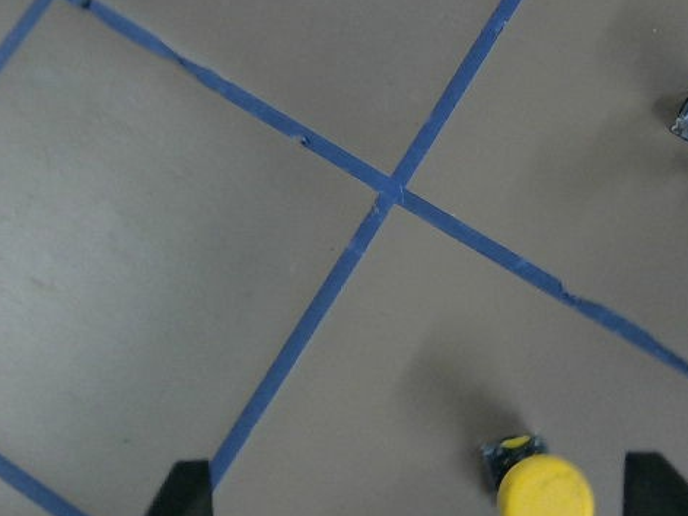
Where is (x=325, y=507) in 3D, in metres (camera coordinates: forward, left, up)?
(0.362, 0.009, -0.131)

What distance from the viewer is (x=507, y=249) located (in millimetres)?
368

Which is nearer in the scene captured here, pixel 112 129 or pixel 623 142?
pixel 623 142

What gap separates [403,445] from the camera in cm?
36.2

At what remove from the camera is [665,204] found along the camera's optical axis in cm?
36.3

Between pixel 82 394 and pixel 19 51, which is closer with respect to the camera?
pixel 82 394

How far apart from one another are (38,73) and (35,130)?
0.114 feet

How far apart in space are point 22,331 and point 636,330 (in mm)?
335

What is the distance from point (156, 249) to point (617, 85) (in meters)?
0.28

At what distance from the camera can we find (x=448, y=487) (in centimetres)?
35.8

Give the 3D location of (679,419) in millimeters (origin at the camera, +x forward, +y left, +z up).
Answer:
(352, -175, -84)

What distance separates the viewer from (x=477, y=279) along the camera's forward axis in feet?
1.21

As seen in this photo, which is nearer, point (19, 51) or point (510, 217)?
point (510, 217)

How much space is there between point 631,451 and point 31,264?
0.34 meters

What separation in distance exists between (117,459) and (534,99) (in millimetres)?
302

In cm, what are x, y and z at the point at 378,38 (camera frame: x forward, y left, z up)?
(38.7, -2.0, 12.7)

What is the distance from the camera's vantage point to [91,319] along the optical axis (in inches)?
15.07

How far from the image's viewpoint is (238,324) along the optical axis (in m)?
0.38

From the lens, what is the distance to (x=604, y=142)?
370mm

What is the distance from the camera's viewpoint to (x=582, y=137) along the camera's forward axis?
0.37 meters

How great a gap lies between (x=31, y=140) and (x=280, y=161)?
147 millimetres
